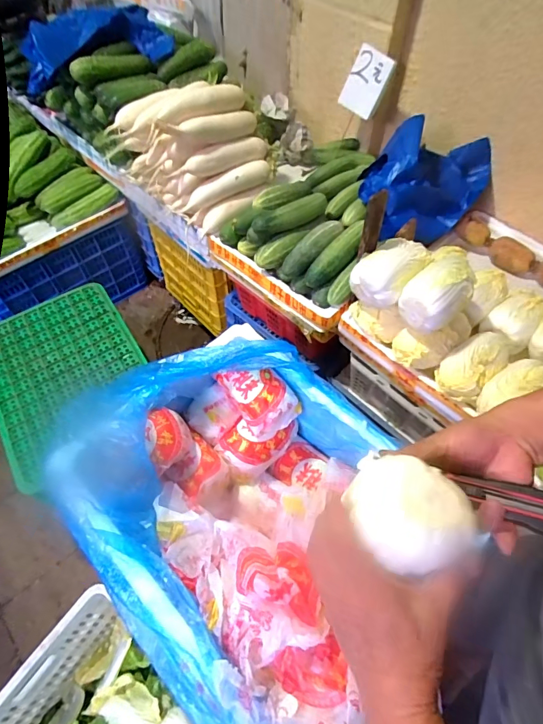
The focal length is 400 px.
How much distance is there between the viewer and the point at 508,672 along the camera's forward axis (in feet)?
1.362

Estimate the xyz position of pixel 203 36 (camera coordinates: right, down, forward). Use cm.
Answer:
(-25.6, -122.6, 152.0)

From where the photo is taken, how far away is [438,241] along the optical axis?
1041mm

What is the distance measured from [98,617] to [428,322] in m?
0.960

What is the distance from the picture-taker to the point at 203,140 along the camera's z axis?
3.330 ft

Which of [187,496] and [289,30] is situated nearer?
[187,496]

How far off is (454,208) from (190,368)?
0.788m

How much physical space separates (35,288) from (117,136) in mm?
648

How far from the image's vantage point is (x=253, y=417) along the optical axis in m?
0.757

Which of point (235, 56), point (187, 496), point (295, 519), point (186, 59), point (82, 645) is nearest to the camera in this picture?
point (295, 519)

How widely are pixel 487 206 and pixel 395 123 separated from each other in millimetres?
362

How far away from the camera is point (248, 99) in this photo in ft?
3.534

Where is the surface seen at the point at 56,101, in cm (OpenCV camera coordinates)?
(-71.2, -86.4, 134.3)

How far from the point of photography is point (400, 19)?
101.0 cm

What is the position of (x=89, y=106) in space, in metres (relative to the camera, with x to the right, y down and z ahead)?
(-0.546, -0.769, 1.217)

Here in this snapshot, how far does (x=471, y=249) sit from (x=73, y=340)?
1.154m

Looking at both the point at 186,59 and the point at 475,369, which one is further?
the point at 186,59

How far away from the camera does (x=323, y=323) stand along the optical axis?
93.4 cm

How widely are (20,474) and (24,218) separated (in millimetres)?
948

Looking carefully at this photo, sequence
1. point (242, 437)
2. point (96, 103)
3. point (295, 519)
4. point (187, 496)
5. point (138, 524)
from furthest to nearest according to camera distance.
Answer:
point (96, 103), point (242, 437), point (187, 496), point (138, 524), point (295, 519)

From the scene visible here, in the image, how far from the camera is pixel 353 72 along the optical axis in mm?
1085

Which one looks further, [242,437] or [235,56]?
[235,56]

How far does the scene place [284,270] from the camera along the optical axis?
963mm
